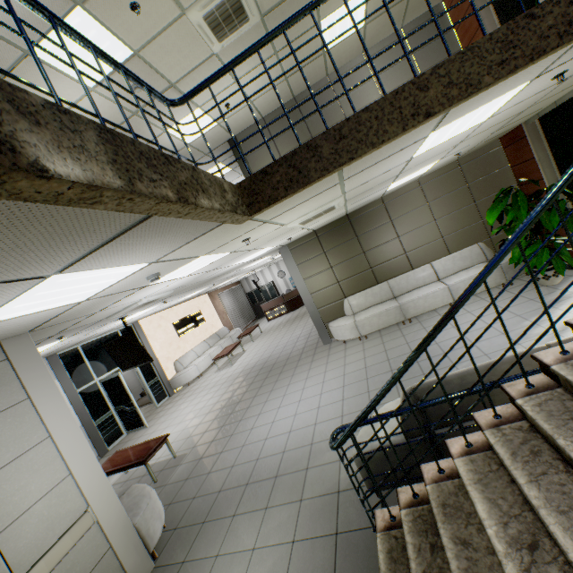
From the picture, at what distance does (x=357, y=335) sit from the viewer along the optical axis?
775 centimetres

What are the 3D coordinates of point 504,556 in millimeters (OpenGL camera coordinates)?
(1216, -1505, -1598)

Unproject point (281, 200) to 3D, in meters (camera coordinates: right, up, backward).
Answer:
(-0.04, 0.73, -2.44)

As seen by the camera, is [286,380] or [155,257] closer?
[155,257]

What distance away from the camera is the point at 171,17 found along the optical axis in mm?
4297

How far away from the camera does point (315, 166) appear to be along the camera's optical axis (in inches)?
90.1

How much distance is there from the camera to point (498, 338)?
16.2 feet

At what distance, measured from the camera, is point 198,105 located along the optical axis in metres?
6.44

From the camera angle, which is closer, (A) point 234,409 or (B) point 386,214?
(A) point 234,409

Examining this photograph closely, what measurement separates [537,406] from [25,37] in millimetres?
3619

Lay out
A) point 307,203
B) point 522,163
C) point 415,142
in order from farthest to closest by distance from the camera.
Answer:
point 522,163 > point 307,203 > point 415,142

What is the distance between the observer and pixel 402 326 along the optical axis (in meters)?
7.45

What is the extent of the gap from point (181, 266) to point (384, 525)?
3575mm

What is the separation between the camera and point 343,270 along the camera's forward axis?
8391 millimetres

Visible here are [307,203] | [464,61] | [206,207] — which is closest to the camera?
[206,207]

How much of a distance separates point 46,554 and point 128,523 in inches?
36.4

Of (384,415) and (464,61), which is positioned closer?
(464,61)

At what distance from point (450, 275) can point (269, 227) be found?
227 inches

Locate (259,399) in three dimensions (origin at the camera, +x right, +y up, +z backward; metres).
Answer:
(-0.68, -2.81, -7.12)

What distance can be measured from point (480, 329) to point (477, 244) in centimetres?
300

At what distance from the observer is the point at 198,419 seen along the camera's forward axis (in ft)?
25.3

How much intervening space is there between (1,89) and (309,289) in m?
8.07

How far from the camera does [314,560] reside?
9.09 ft
